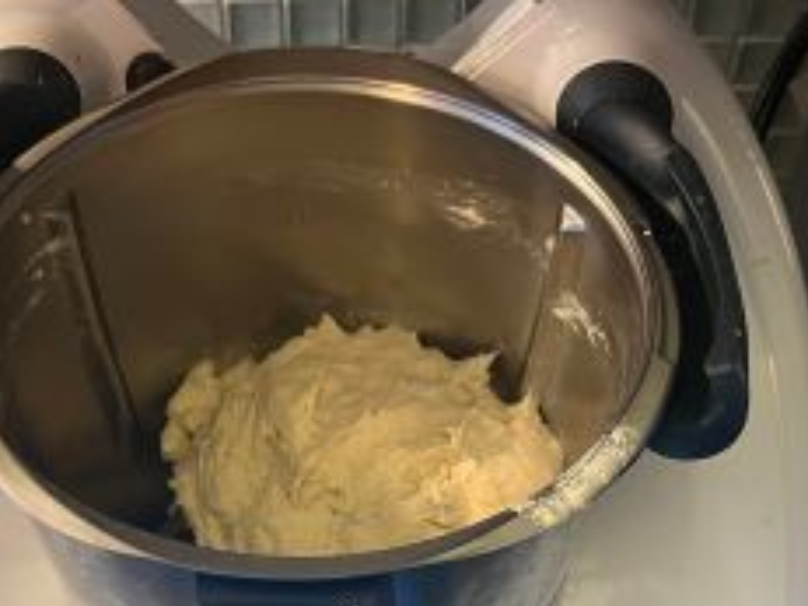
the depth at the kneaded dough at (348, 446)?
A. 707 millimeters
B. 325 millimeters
A
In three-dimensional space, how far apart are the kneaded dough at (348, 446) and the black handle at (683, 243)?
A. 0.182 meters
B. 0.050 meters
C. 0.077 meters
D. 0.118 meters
D
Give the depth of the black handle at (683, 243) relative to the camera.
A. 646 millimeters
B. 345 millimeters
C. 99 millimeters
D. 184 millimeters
A
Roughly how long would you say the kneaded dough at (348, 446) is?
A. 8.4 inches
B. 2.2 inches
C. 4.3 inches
C
